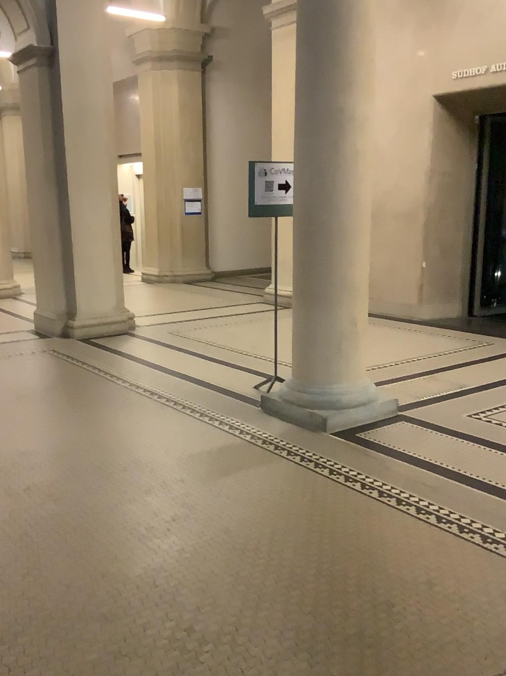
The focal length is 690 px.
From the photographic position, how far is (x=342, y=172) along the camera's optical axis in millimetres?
4544

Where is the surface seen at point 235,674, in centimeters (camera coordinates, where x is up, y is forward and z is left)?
(-111, 226, 6)

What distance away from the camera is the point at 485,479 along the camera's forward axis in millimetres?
3828

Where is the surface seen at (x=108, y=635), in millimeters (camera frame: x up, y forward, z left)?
(-1069, 2453, 520)

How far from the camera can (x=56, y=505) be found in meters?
3.50

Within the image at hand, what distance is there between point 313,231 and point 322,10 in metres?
1.38

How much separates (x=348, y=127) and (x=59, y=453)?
2.76 metres

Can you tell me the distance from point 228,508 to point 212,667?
123 cm

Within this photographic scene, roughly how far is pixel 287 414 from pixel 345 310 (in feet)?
2.75

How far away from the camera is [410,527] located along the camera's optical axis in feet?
10.8

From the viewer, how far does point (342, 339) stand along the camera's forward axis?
4793mm

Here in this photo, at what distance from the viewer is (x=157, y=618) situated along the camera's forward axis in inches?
101

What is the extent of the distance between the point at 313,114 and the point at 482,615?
10.5 feet

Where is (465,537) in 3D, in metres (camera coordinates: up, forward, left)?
(-0.91, 3.17, -0.97)

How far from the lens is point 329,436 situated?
14.9 ft

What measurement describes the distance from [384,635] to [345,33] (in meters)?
3.55

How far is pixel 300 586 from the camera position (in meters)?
2.78

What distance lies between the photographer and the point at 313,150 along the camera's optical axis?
461 cm
